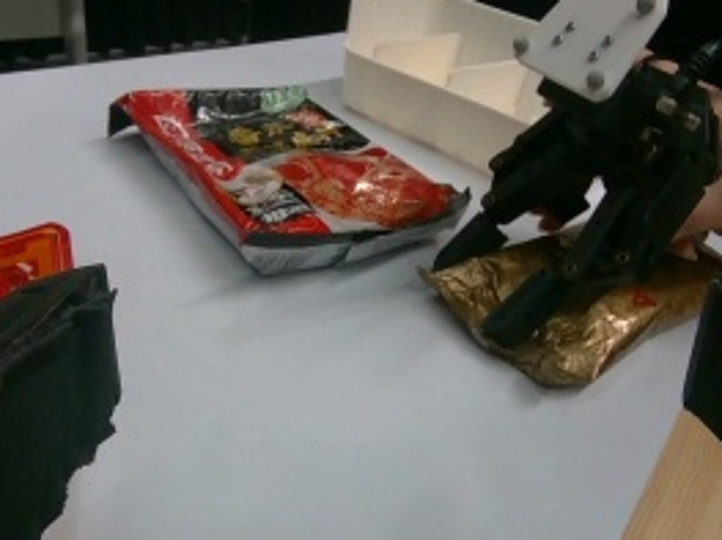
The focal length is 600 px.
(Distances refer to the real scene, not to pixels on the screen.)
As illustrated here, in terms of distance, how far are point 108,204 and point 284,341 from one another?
14.1cm

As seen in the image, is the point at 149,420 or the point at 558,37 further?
the point at 558,37

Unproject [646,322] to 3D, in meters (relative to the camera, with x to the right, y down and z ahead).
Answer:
(0.140, 0.026, 0.295)

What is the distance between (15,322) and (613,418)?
25.2cm

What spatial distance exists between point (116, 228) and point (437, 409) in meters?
0.188

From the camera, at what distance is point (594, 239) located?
0.845ft

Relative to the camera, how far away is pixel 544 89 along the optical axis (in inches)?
10.36

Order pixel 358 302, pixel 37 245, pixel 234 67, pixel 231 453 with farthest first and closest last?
pixel 234 67 → pixel 358 302 → pixel 37 245 → pixel 231 453

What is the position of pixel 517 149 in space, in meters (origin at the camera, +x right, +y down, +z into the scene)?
(0.080, -0.062, 0.310)

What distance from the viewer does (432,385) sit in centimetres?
25.7

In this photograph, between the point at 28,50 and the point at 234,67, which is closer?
the point at 234,67

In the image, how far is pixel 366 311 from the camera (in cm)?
29.1

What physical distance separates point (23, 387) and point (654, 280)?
1.038 feet

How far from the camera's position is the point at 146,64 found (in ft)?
1.710

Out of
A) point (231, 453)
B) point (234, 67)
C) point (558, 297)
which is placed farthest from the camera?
point (234, 67)

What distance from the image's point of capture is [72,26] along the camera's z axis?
172.2cm

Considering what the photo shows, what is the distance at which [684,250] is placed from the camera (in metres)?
0.347

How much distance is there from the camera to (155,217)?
324 millimetres

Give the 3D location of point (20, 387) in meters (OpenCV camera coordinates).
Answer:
(-0.037, 0.013, 0.064)

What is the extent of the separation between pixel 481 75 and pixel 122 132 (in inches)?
10.82

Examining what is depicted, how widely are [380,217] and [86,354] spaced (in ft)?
0.769

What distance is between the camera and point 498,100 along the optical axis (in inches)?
20.15
